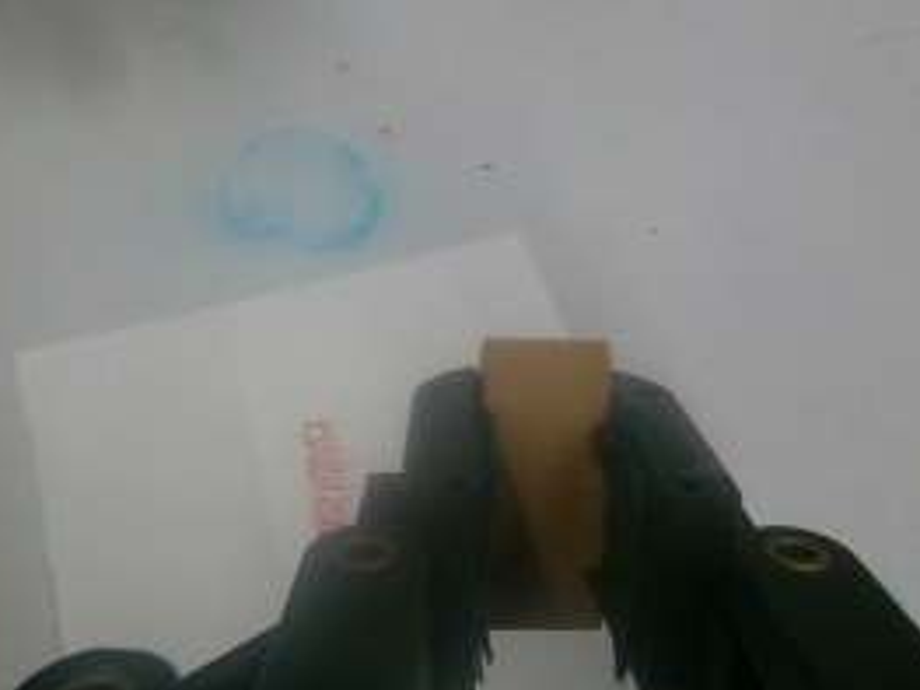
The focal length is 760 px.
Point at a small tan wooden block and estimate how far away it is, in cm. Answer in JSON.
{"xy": [543, 376], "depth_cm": 9.3}
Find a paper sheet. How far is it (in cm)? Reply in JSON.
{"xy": [222, 418], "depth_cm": 20.3}
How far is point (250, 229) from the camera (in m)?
0.23
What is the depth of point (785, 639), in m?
0.06
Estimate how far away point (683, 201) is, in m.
0.26
